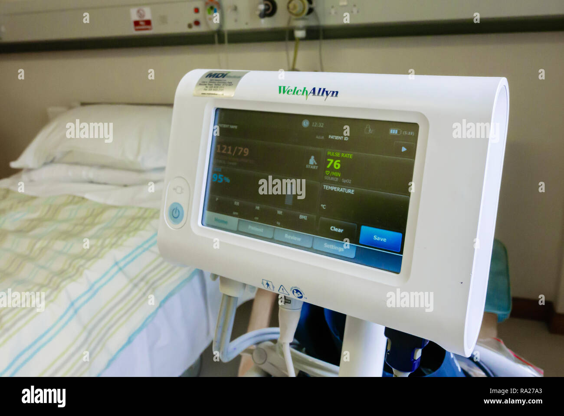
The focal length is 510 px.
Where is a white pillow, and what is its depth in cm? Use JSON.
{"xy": [103, 138], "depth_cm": 121.4}
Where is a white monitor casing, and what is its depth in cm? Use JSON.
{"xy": [431, 201], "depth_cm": 33.3}
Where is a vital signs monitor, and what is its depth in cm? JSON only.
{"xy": [341, 190], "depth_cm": 37.9}
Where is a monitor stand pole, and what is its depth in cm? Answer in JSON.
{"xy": [362, 349], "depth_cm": 40.9}
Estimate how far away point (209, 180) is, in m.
0.433
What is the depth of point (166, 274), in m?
0.858
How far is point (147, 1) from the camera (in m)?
1.231
